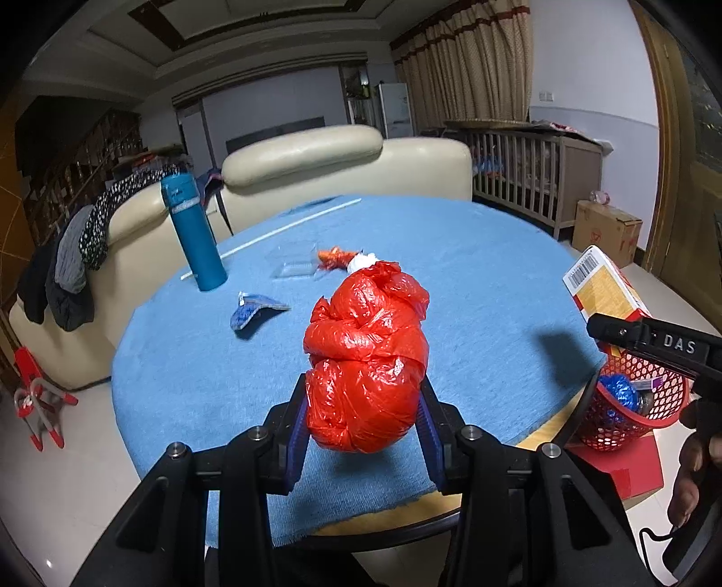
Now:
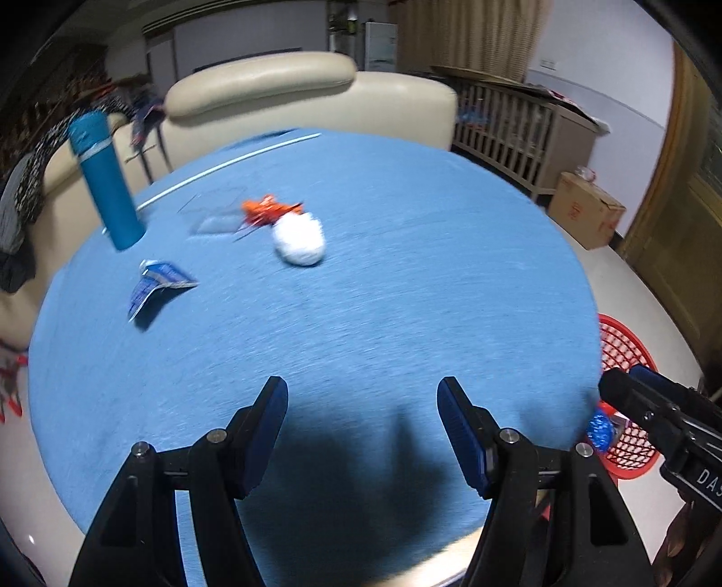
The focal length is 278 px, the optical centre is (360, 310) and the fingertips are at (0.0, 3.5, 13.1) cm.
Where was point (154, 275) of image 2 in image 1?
[254, 300]
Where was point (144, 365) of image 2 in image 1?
[251, 361]
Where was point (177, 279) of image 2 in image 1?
[275, 303]
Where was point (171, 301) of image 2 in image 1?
[270, 319]
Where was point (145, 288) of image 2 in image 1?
[250, 308]
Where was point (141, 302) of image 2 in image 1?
[247, 317]
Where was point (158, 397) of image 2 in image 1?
[266, 379]
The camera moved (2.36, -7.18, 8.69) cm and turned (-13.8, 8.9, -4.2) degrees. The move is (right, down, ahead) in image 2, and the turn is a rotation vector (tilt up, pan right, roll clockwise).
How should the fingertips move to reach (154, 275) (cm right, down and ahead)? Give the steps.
Match in image 1: (254, 300)
Lens distortion: too large to triangulate
Depth ≈ 23.4 cm
Right of the camera ≈ -21.8 cm
Down from the camera ≈ -3.7 cm
From the fingertips = (right, down, depth) - fingertips = (-21.8, -3.7, 23.4) - (0.0, 3.5, 13.1) = (-21.8, -7.2, 10.3) cm
If I closed now, would that point be between the fingertips? no
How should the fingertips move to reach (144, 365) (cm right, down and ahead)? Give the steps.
Match in image 1: (251, 361)
Lens distortion: too large to triangulate
Depth ≈ 19.1 cm
Right of the camera ≈ -19.4 cm
Down from the camera ≈ 5.0 cm
From the fingertips = (right, down, depth) - fingertips = (-19.4, 5.0, 19.1) - (0.0, 3.5, 13.1) = (-19.4, 1.5, 6.0) cm
If I closed now, would that point be between the fingertips? no
